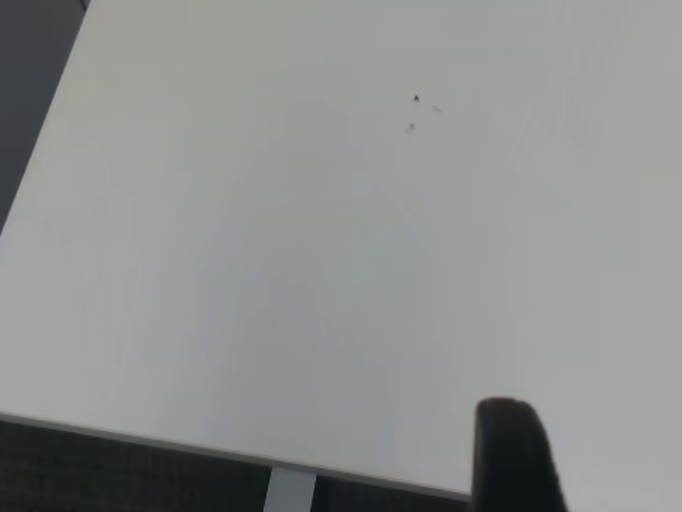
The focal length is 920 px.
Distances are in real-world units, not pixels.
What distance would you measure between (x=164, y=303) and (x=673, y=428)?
0.918 feet

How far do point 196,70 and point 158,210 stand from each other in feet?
0.34

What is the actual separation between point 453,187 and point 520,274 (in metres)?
0.07

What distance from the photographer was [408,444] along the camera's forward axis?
47.6 cm

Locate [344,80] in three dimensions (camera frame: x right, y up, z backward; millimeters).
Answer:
(2, 111, -580)

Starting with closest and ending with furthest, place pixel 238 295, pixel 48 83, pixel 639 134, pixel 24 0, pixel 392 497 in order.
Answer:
pixel 238 295, pixel 639 134, pixel 24 0, pixel 48 83, pixel 392 497

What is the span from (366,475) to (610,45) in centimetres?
31.6

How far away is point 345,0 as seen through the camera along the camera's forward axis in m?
0.61

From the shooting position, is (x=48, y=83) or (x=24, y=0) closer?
(x=24, y=0)

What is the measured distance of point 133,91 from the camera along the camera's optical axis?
0.58m

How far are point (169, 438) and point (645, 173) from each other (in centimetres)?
31.2

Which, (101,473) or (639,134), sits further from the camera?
(101,473)

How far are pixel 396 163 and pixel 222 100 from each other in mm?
117

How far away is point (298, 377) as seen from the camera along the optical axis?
0.49 metres

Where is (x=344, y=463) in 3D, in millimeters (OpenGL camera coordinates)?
(2, -106, -473)

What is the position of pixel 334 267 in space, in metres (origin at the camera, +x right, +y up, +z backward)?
(-0.003, -0.006, -0.522)

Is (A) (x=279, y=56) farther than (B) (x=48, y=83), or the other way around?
(B) (x=48, y=83)

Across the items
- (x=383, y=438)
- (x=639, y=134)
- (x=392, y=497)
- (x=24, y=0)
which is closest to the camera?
(x=383, y=438)

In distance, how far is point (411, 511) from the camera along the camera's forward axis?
53.47 inches

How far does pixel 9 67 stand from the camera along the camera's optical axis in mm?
1032

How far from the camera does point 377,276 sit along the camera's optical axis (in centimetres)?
51.9

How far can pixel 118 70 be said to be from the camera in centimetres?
58.6

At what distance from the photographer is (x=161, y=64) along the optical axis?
58.8 centimetres
